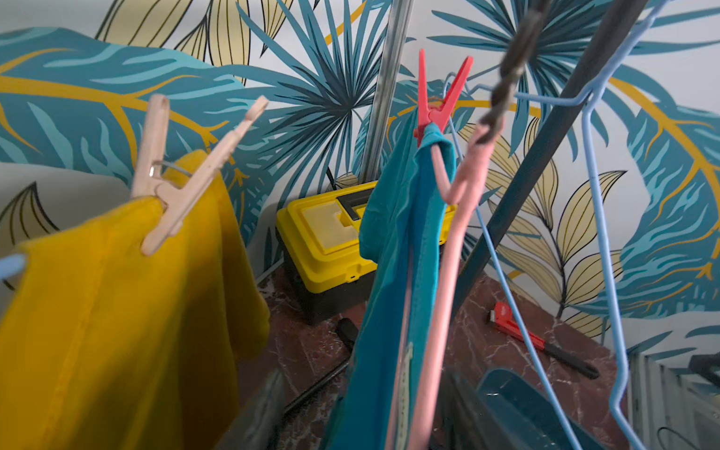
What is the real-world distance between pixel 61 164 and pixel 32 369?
32.7cm

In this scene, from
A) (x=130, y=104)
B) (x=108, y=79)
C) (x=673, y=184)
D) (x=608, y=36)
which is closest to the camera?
(x=608, y=36)

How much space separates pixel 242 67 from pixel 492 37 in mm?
452

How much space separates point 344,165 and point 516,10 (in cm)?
45.7

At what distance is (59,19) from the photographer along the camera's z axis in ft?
0.828

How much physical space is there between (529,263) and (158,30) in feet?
2.613

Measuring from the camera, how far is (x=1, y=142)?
262mm

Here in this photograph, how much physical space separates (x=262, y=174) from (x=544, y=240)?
2.002ft

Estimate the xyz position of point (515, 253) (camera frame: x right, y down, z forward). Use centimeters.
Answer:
(37.3, 6.1, 75.7)

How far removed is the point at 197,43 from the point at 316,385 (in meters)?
0.481

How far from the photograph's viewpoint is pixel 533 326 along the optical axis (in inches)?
27.91

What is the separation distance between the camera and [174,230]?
5.20 inches

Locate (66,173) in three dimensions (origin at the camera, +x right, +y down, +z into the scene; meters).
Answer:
(-0.290, -0.049, 0.311)

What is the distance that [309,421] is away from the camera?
76 mm

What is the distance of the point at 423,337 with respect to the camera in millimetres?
81

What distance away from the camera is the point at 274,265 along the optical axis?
70.6 centimetres

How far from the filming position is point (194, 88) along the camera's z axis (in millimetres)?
376

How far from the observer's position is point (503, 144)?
0.647 metres

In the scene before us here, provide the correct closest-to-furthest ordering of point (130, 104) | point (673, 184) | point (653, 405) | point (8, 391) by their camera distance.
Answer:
point (8, 391), point (130, 104), point (673, 184), point (653, 405)

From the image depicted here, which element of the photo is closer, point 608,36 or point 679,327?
point 608,36

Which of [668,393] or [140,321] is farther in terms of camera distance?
[668,393]

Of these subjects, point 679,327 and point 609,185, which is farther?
point 679,327

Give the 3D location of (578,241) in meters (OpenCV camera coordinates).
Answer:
(0.458, 0.032, 0.659)
